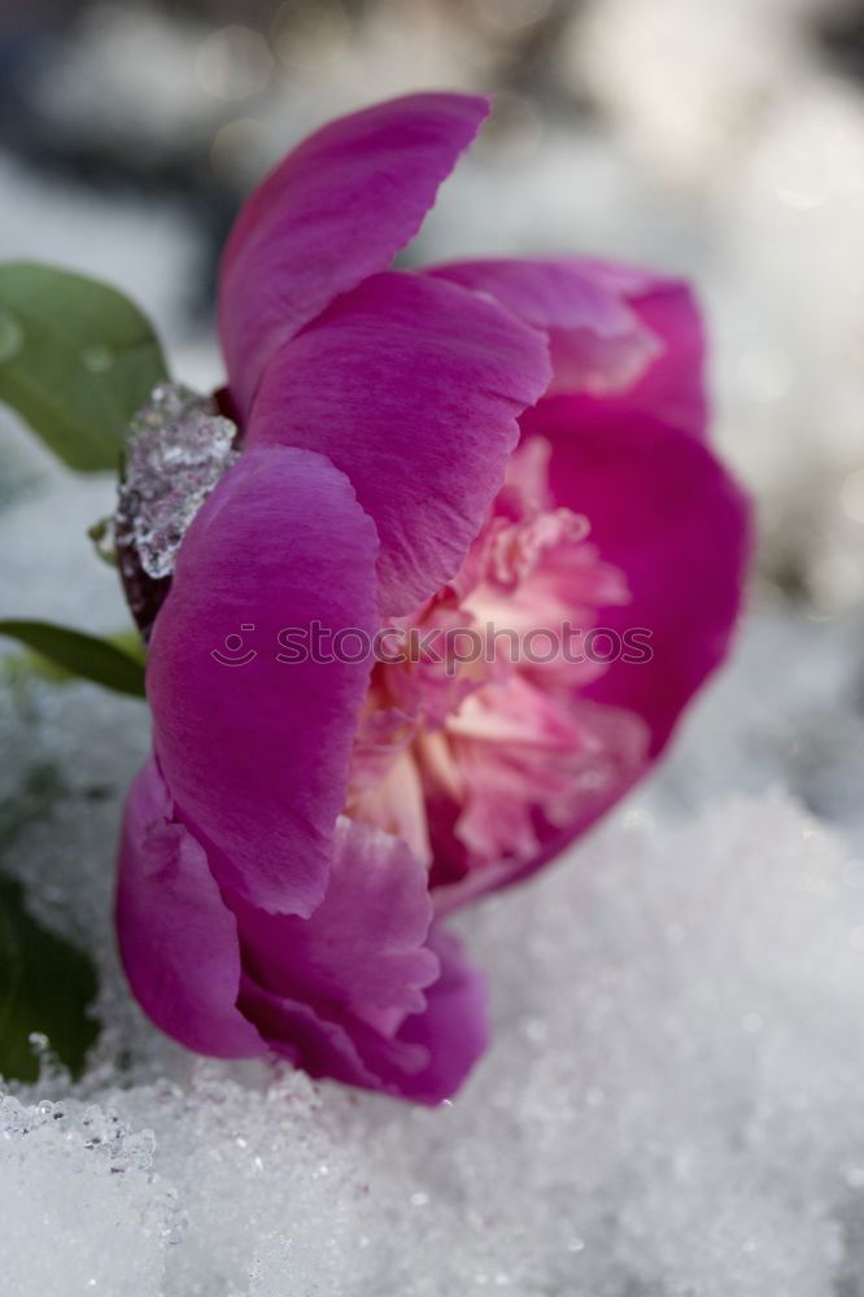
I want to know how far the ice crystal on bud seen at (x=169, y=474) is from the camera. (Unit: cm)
It's roughly 22.2 cm from the lens.
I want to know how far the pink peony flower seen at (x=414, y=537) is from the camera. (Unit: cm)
It's roughly 20.4 cm from the lens.
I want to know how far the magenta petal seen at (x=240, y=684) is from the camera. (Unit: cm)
It's roughly 20.0 cm from the lens.
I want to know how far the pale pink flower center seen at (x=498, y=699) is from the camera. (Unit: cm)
It's roughly 24.2 cm from the lens.
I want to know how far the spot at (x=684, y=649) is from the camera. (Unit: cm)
It's roughly 25.9 cm from the lens.
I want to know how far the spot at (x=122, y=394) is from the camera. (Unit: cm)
It's roughly 25.5 cm from the lens.
